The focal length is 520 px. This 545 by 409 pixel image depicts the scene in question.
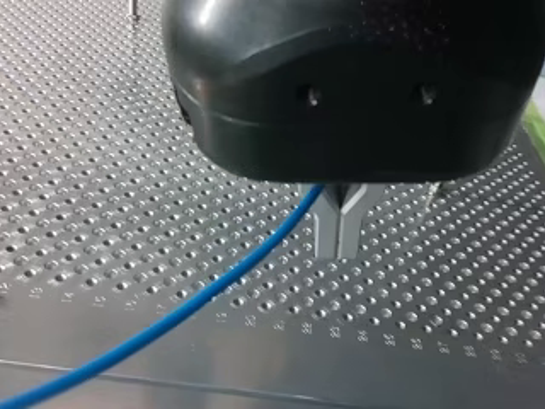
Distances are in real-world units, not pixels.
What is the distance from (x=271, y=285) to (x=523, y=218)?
29.1cm

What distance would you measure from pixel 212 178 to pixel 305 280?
5.56 inches

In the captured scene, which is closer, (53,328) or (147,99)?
(53,328)

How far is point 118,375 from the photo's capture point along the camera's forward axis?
305mm

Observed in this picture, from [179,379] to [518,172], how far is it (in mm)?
463

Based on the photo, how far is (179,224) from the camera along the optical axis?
419mm

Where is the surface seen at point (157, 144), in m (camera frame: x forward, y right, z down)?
(0.505, -0.110, -0.058)

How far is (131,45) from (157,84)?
0.103 m

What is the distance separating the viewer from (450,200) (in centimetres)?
51.8

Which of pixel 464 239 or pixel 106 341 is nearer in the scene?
pixel 106 341

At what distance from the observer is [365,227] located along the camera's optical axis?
0.459 meters

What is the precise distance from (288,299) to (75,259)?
15.3cm

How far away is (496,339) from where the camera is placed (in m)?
0.377

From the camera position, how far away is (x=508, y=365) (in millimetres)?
360

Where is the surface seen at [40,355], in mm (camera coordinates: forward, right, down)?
(308, -135, 88)

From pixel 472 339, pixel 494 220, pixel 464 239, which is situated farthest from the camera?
pixel 494 220

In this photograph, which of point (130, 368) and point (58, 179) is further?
point (58, 179)

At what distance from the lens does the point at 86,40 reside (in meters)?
0.657

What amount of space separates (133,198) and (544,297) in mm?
353

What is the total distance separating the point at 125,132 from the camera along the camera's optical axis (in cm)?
51.1

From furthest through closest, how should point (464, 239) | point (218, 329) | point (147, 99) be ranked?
1. point (147, 99)
2. point (464, 239)
3. point (218, 329)

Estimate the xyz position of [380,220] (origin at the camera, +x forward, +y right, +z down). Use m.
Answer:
(0.471, 0.099, 0.015)

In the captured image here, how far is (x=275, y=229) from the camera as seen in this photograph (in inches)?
17.12
